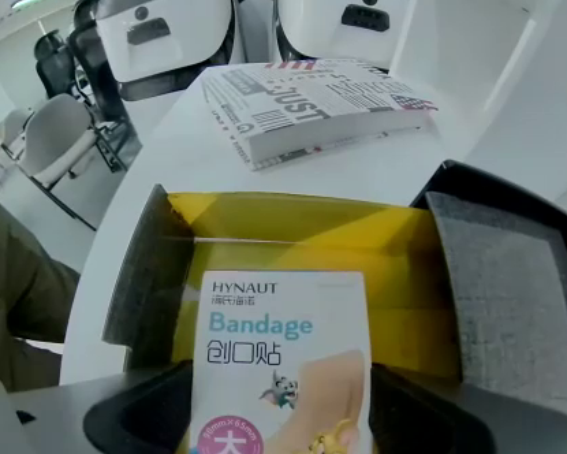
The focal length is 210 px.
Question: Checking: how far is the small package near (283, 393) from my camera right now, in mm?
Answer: The depth is 74 millimetres.

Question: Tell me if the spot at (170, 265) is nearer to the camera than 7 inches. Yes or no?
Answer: Yes

